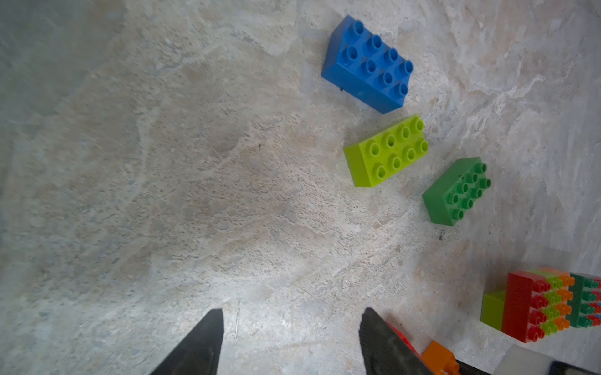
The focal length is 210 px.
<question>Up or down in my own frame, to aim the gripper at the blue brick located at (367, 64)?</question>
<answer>You'd move up.</answer>
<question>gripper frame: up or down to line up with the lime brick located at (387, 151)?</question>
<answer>Shift up.</answer>
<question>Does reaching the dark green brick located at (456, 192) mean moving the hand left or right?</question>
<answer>Hmm, right.</answer>
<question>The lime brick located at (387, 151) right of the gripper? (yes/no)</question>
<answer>yes</answer>
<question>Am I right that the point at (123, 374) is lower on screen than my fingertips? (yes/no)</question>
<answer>Yes.</answer>
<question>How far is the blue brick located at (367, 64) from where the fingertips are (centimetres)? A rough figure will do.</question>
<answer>Around 15cm to the blue brick located at (367, 64).</answer>
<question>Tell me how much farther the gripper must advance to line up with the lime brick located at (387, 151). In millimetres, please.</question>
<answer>Close to 86mm.</answer>
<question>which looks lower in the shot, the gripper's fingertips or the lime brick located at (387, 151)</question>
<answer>In the shot, the gripper's fingertips appear lower than the lime brick located at (387, 151).</answer>
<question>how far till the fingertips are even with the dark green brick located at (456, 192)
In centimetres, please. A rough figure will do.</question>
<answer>That'd be 10cm.</answer>
